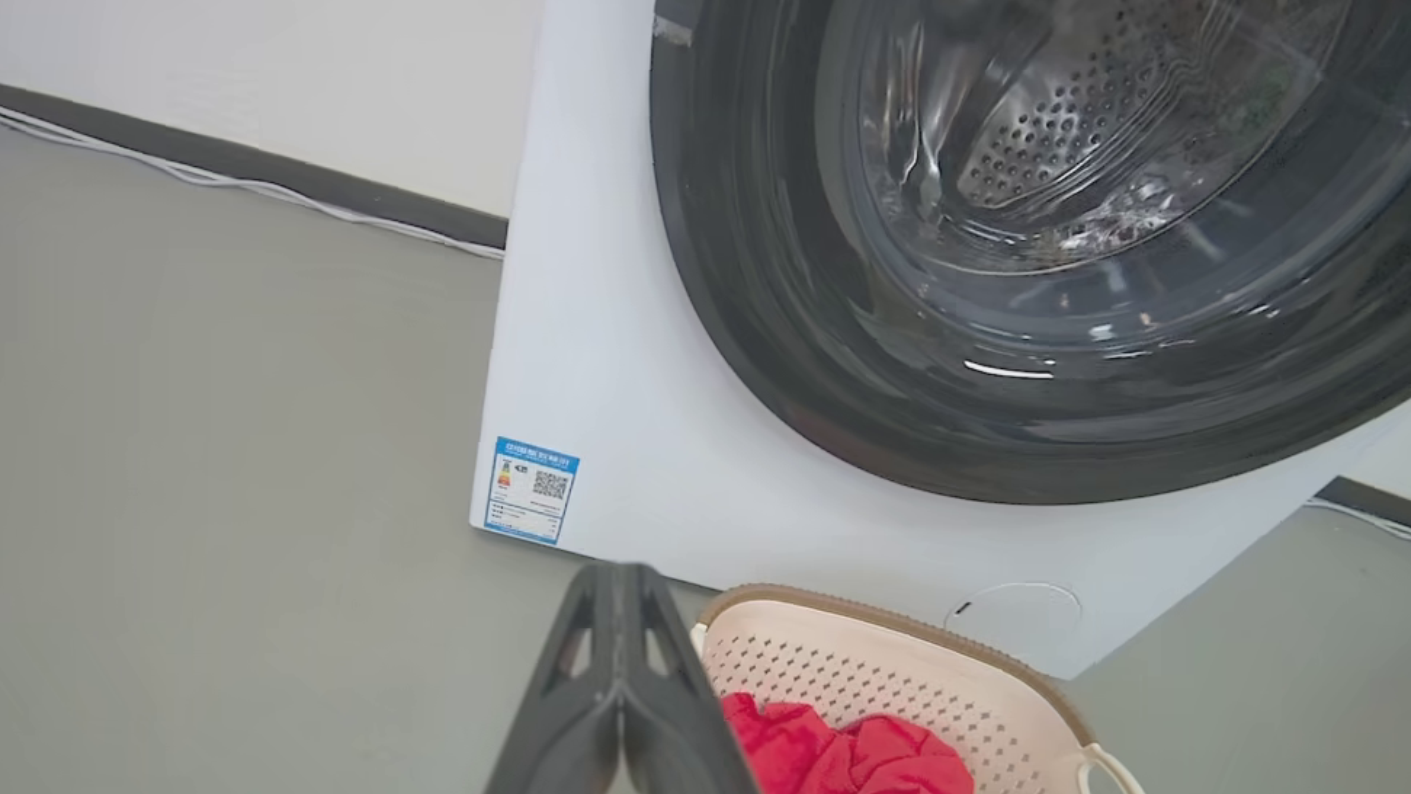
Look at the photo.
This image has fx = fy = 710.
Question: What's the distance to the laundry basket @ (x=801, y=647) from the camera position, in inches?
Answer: 21 in

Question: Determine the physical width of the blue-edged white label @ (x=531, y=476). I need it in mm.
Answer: 64 mm

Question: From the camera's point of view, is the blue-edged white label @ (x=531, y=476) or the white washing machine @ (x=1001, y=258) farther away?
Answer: The blue-edged white label

